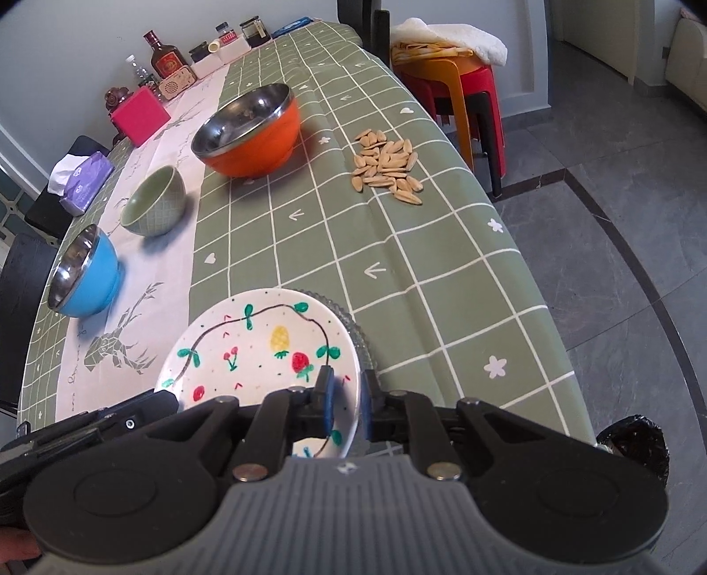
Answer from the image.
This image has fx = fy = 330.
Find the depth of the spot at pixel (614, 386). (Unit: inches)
26.9 in
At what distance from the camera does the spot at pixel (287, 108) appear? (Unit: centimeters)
28.6 cm
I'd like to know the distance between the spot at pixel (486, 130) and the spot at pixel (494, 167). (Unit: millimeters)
157 mm
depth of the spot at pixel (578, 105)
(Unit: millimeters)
1200 mm
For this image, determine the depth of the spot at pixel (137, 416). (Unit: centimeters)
15.2 cm
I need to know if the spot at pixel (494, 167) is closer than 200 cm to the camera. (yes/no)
Yes
